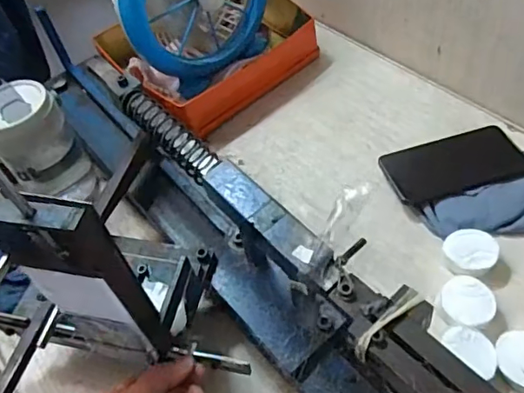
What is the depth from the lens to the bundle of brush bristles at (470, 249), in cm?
50.8
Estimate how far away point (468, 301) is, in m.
0.463
